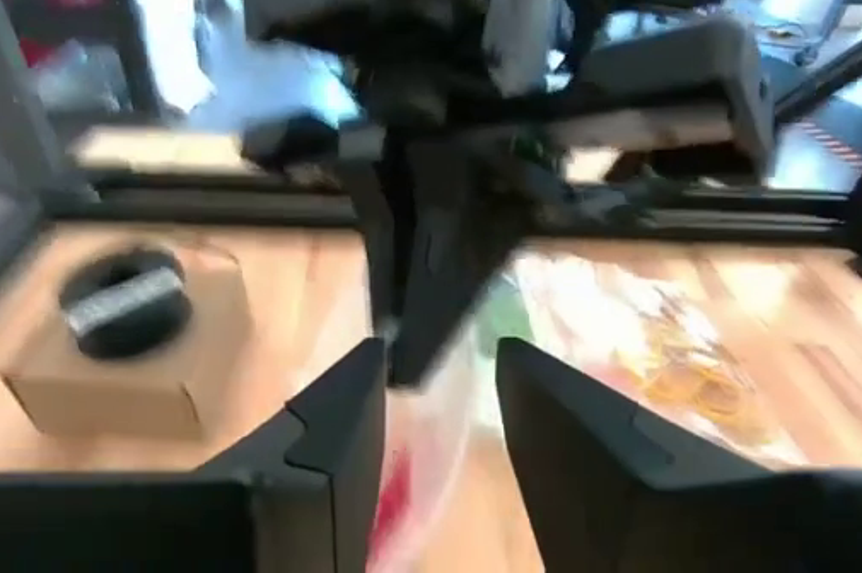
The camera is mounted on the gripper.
**Question:** How far is the cardboard box near 151,394 from the end of the gripper fingers?
**Answer:** Distance is 245 mm.

